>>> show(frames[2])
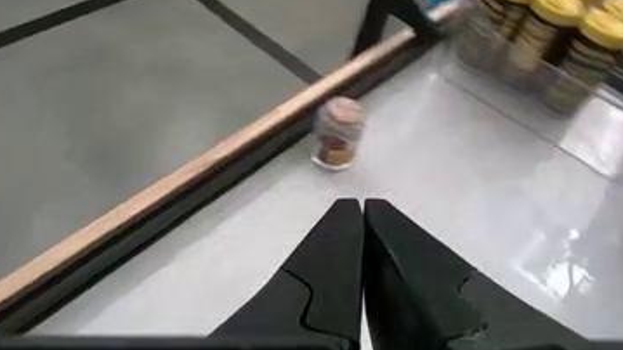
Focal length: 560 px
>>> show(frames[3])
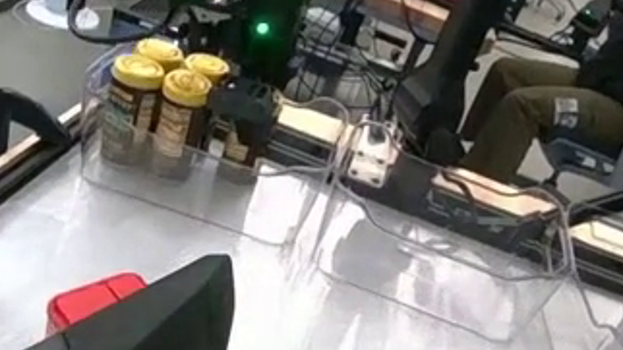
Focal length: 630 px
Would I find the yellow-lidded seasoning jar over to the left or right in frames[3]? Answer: left
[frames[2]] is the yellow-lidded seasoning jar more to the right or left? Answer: right
